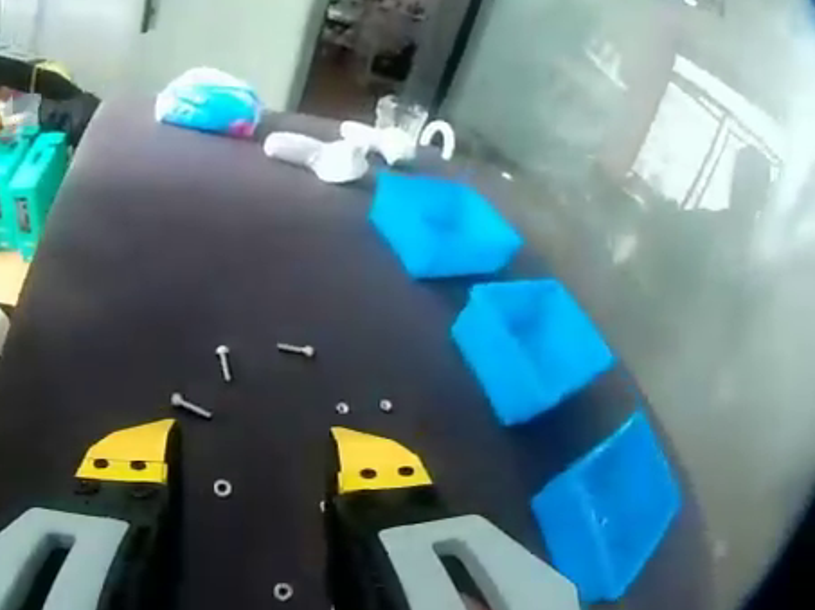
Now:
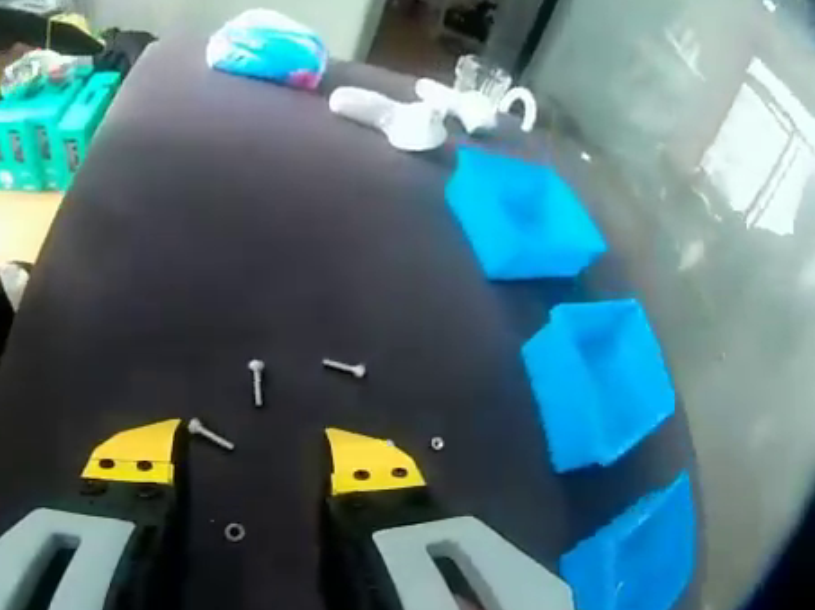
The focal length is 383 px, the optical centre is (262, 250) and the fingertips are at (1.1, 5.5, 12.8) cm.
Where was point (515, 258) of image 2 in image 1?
[436, 259]
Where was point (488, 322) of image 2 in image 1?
[419, 313]
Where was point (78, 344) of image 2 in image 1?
[67, 349]
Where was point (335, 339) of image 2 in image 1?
[286, 329]
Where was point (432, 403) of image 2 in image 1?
[377, 374]
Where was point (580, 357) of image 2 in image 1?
[507, 330]
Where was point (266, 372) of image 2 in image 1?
[231, 355]
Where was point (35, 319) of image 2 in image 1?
[24, 337]
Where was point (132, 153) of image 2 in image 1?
[97, 197]
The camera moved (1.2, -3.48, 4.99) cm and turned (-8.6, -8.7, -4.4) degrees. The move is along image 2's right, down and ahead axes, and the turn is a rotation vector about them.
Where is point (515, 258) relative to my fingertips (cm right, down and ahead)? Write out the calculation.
Same point in image 1: (436, 259)
Lens distortion: large, but it mostly cancels out here
Without the rotation = (436, 259) rotated by (8.6, 8.7, 4.4) degrees = (514, 216)
Parallax in y = 216 - 258 = -42 px
Pixels from centre = 216 - 250 = -34 px
Depth = (focal length · move down - pixels from centre · move ahead) / parallax = (383 · (-3.48) - (-34) · 4.99) / (-42) = (-1332.84 - (-169.66)) / (-42) = -1163.18 / (-42) = 27.7 cm
Right of the camera ≈ 21.7 cm
Down from the camera ≈ 0.7 cm
From the fingertips = (right, down, depth) - fingertips = (21.7, 0.7, 27.7) - (1.1, 5.5, 12.8) = (20.6, -4.8, 14.9) cm
Is that point where the fingertips would close? no
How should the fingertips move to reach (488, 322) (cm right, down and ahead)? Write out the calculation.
Same point in image 1: (419, 313)
Lens distortion: too large to triangulate
Estimated depth ≈ 25.5 cm
Right of the camera ≈ 17.5 cm
Down from the camera ≈ 5.6 cm
From the fingertips = (right, down, depth) - fingertips = (17.5, 5.6, 25.5) - (1.1, 5.5, 12.8) = (16.4, 0.1, 12.7) cm
Is that point where the fingertips would close? no
